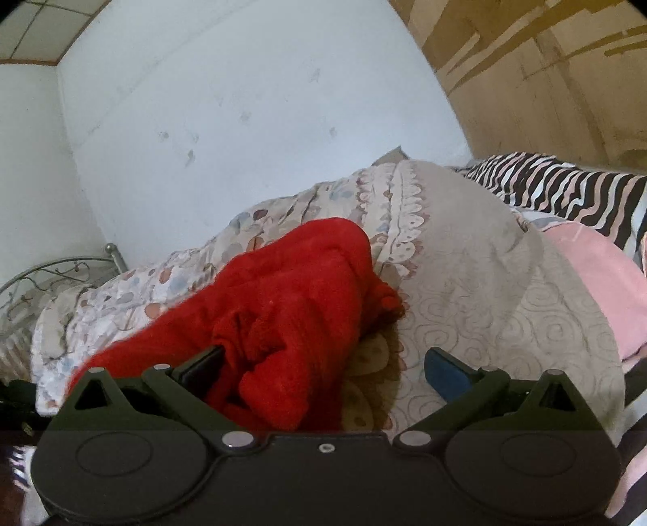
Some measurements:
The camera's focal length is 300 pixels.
<question>Which is at a greater distance from the camera, the spot at (282,136) or the spot at (273,288)?</question>
<answer>the spot at (282,136)</answer>
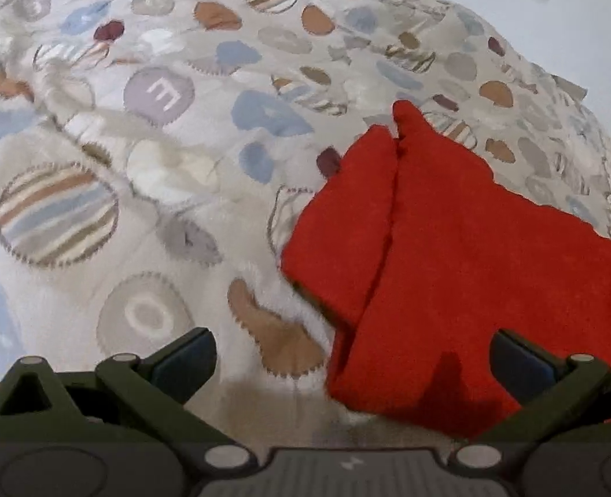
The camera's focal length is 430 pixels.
<question>Which is at a greater distance from the camera, the spot at (22,286) or the spot at (25,81)?</question>
<answer>the spot at (25,81)</answer>
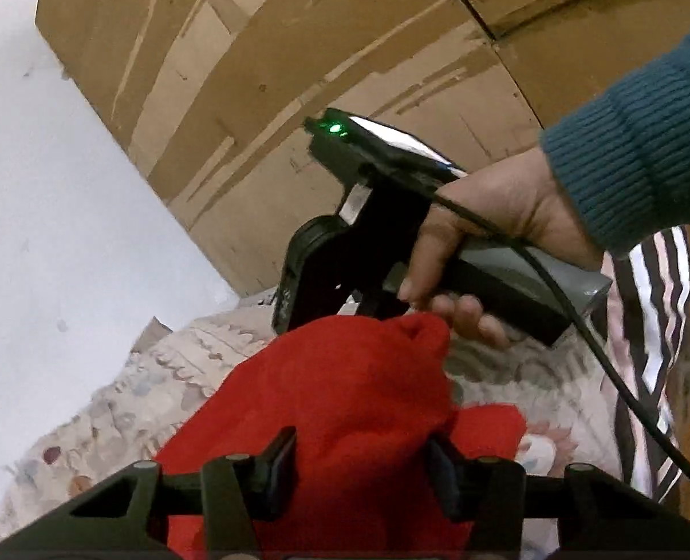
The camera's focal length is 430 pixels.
<question>Which is at a greater distance from the camera, the spot at (27,210) or the spot at (429,38)?</question>
<answer>the spot at (27,210)</answer>
